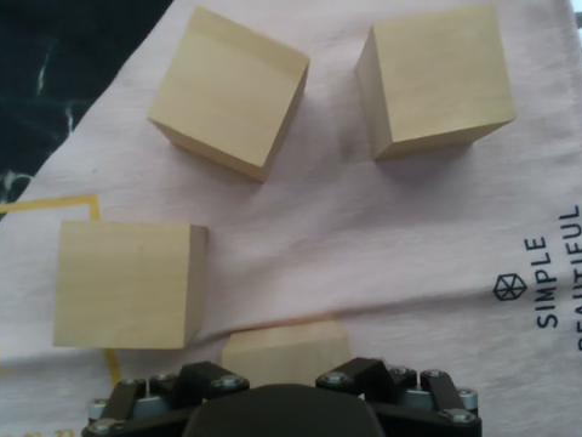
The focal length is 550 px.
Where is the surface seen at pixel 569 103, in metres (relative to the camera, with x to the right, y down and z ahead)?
(0.160, -0.066, 0.315)

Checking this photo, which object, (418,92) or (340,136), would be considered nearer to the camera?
(418,92)

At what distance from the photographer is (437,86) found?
263mm

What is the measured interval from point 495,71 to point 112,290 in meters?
0.21

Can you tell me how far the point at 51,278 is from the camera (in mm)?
312

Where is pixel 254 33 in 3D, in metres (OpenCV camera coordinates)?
(-0.018, -0.088, 0.261)

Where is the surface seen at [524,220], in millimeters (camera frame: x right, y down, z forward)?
(134, 1, 316)

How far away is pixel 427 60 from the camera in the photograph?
0.864ft

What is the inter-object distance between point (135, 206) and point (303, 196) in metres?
0.10

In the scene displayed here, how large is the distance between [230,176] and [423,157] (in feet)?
0.37

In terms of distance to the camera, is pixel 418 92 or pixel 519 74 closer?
pixel 418 92

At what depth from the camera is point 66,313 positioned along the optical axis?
0.26 m

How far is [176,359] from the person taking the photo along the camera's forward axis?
0.31 meters

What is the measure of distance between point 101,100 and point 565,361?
1.000 ft

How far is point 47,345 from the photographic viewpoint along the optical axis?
30.9cm

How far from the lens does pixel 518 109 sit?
1.046ft

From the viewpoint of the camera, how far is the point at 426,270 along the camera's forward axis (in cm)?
31.4

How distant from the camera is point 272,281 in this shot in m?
0.31

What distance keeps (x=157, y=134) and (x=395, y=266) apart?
157 mm

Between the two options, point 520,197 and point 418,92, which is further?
point 520,197

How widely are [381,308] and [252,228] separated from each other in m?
0.09
